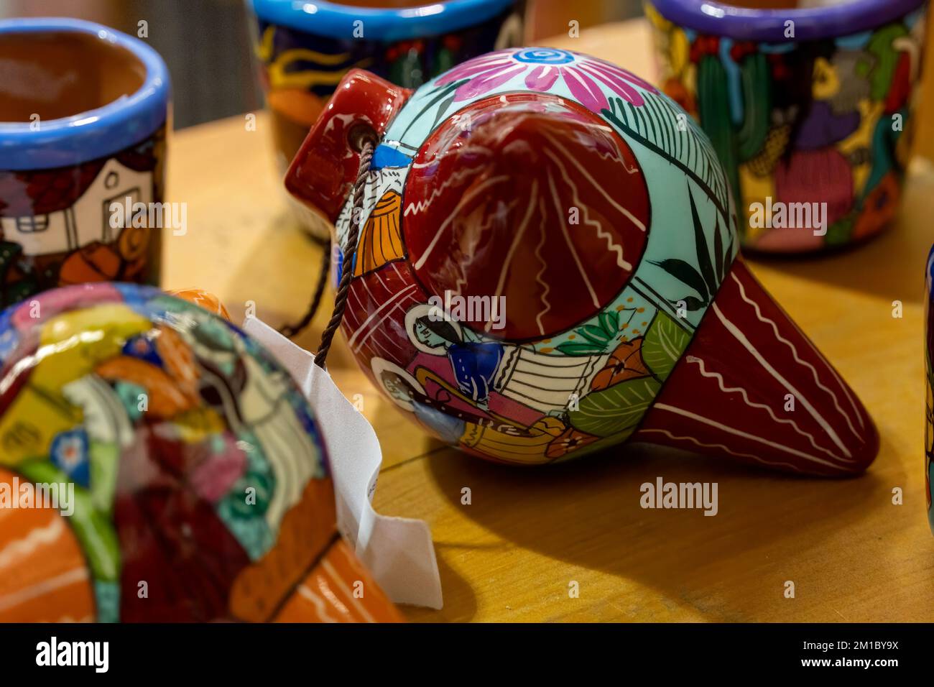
Of the spot at (669, 19) and the red glazed dome, which is a longer way from the camera?

spot at (669, 19)

Calculate the distance from the red cone tip of ceramic top at (759, 392) to the white paper tag at (358, 482). Give it in cm.

6.6

Compute the norm of the vector from the spot at (223, 374) to the red glazed dome at (526, 211). Give it in cm.

5.3

For this image, determine the depth of the spot at (401, 222). Give it in cm.

28.5

Please tell me the depth of the spot at (570, 73) as seen from the camera. Give it in cm.

29.2

